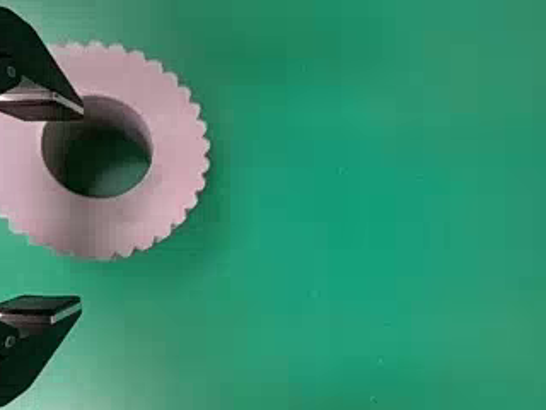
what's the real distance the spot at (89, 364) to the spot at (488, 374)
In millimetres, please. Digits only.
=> 293
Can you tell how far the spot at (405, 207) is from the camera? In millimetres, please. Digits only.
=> 290
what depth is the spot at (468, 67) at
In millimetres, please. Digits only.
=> 327
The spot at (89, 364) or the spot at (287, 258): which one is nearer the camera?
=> spot at (89, 364)
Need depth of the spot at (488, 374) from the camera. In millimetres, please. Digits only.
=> 297
